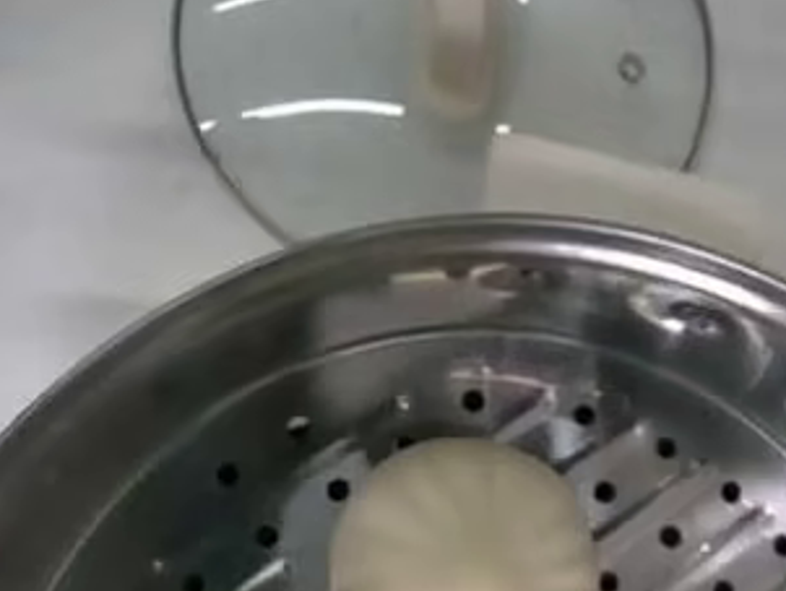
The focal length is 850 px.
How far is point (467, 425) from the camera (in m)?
0.27
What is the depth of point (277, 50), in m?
0.44
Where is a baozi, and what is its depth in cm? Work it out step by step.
Pixel: (456, 571)
Edge pixels: (329, 570), (597, 570)
Apparent span = 597 - 329 = 268 px
Real span ≈ 7.0 cm
Depth = focal length * real span / apparent span = 850 * 7.0 / 268 = 22.2 cm
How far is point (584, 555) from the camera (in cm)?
22.5
